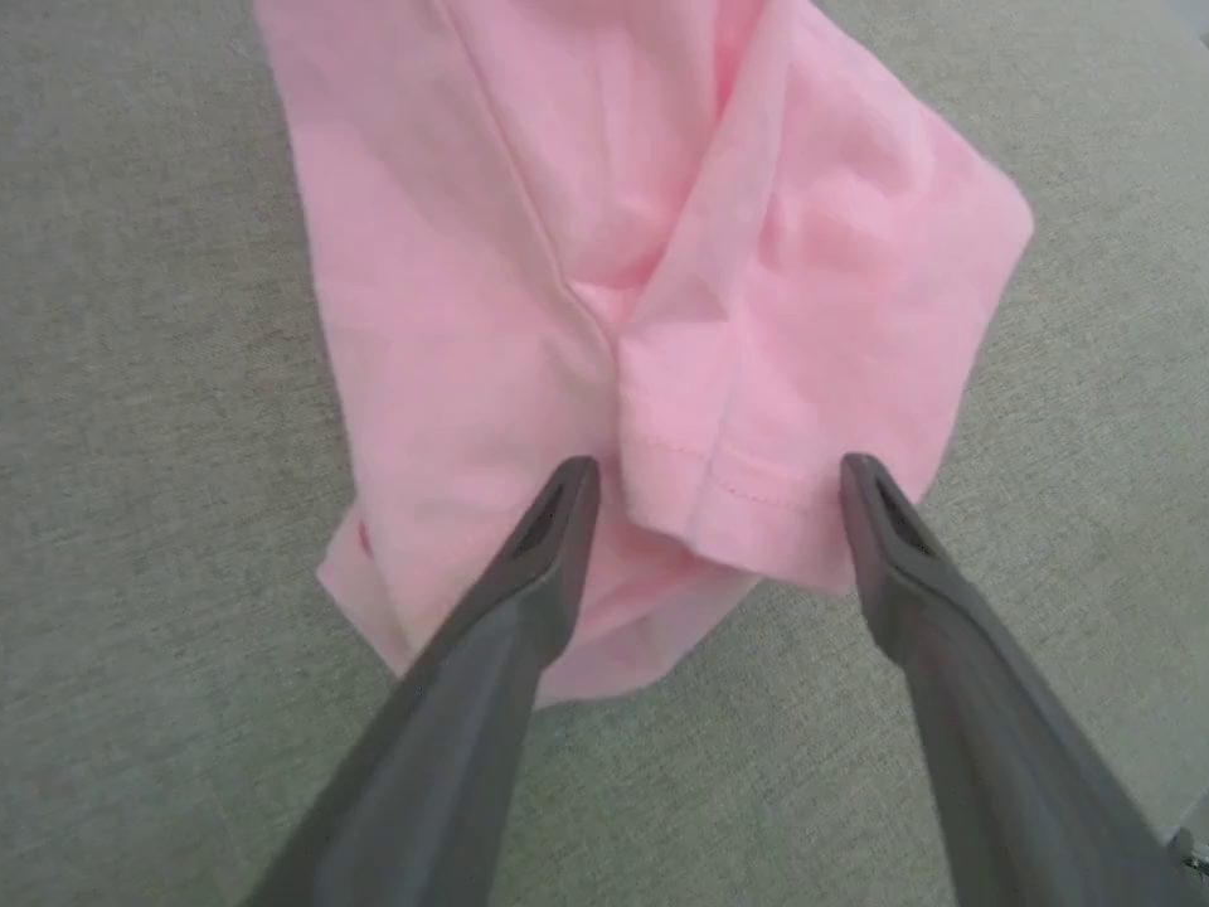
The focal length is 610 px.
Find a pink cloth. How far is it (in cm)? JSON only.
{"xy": [676, 155], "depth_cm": 11.8}
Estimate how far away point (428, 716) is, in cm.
6.3
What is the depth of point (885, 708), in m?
0.149
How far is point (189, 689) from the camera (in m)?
0.110
